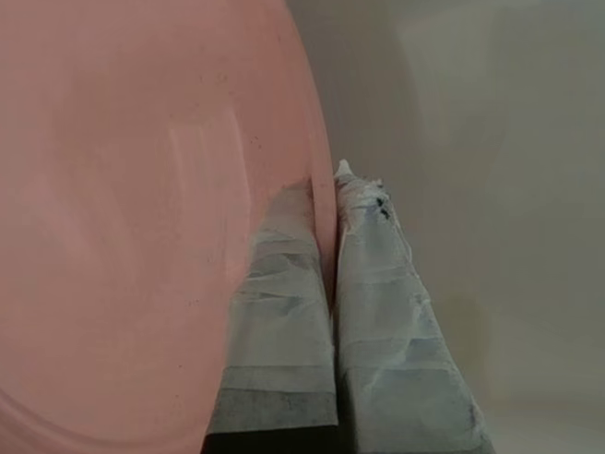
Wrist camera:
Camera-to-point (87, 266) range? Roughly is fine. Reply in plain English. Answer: I'd say 209 millimeters.
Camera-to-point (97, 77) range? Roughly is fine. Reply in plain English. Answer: I'd say 191 millimeters.
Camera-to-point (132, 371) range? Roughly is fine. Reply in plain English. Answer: I'd say 201 millimeters.
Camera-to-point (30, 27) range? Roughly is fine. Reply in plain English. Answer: I'd say 190 millimeters.
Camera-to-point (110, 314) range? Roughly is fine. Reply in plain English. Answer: I'd say 207 millimeters.
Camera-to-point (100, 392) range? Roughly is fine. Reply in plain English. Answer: I'd say 206 millimeters.
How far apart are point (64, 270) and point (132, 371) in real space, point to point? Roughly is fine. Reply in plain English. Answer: Best guess: 44 millimeters.
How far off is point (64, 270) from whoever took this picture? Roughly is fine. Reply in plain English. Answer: I'd estimate 210 millimeters.
